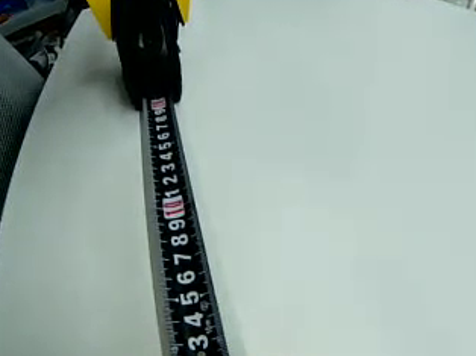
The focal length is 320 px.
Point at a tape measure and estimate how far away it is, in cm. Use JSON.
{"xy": [193, 329], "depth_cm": 12.4}
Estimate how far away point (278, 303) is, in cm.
14.4
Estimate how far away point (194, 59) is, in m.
0.28
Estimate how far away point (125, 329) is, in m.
0.14
